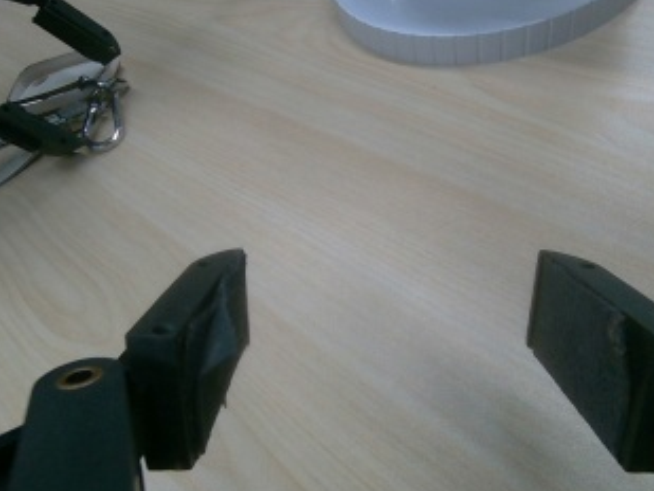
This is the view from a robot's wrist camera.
Q: depth from camera for point <242, 430>
Report lengths in millimetres.
A: Approximately 152 mm.
Q: depth from camera for point <136, 30>
Report lengths in millimetres.
A: Approximately 323 mm.
Q: depth from camera for point <134, 32>
Report lengths in millimetres.
A: Approximately 321 mm.
Q: depth from camera for point <295, 157>
Report lengths in millimetres.
A: Approximately 213 mm.
Q: depth from camera for point <470, 170>
Report lengths in millimetres.
A: Approximately 183 mm.
Q: depth from camera for point <153, 282>
Report lengths in millimetres.
A: Approximately 197 mm.
Q: Taking depth into account, what's the distance between point <377, 178> and point <134, 32> (millimetres)?
A: Approximately 232 mm.
